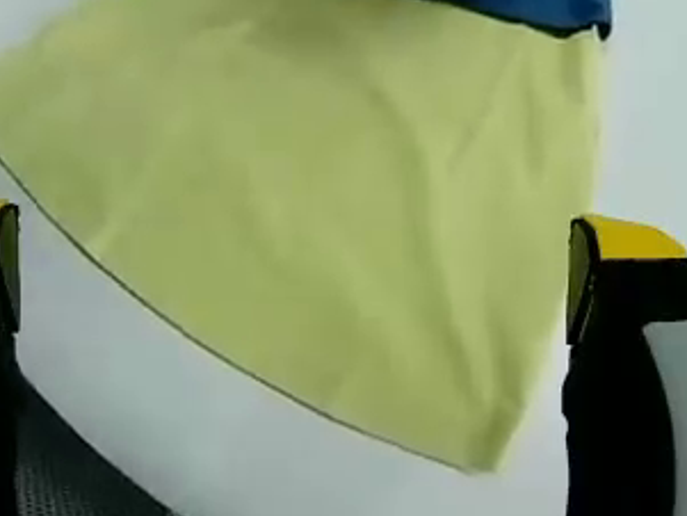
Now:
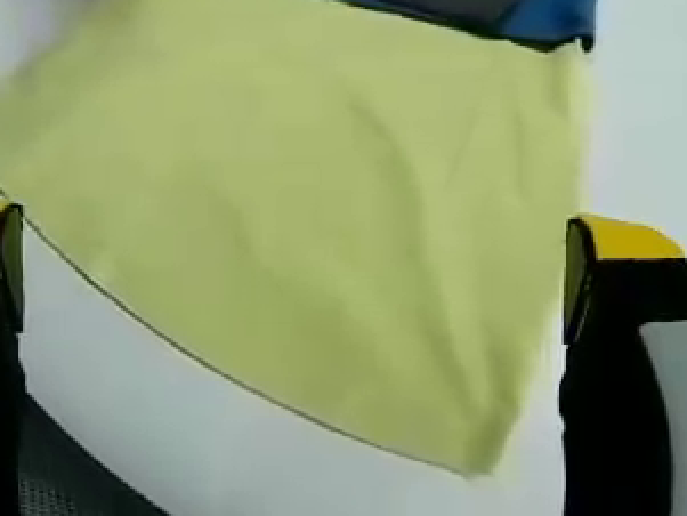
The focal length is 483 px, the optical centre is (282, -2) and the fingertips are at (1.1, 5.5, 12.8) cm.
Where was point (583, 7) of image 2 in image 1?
out of view
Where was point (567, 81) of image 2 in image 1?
[582, 68]
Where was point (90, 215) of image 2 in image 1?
[93, 190]
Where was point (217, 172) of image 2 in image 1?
[225, 149]
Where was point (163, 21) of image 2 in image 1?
out of view
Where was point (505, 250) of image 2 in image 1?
[514, 238]
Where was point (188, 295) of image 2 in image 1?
[190, 275]
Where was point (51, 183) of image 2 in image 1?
[55, 157]
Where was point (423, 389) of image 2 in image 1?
[426, 381]
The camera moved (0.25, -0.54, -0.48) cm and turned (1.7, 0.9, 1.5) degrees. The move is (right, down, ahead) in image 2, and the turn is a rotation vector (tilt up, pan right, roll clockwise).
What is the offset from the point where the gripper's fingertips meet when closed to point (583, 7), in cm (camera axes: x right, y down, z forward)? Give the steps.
Same point in image 1: out of view, so can't triangulate
Estimated depth ≈ 27.6 cm
Right of the camera ≈ 20.0 cm
Down from the camera ≈ 0.6 cm
Offset = (right, down, depth) - fingertips = (20.0, 0.6, 27.6) - (1.1, 5.5, 12.8) = (18.9, -4.9, 14.8) cm
If I closed now, would that point be between the fingertips? no
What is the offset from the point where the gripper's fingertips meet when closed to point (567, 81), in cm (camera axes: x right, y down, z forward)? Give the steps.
Same point in image 1: (582, 68)
Lens distortion: too large to triangulate
Estimated depth ≈ 24.4 cm
Right of the camera ≈ 16.6 cm
Down from the camera ≈ 4.8 cm
Offset = (right, down, depth) - fingertips = (16.6, 4.8, 24.4) - (1.1, 5.5, 12.8) = (15.5, -0.7, 11.6) cm
If I closed now, would that point be between the fingertips? no
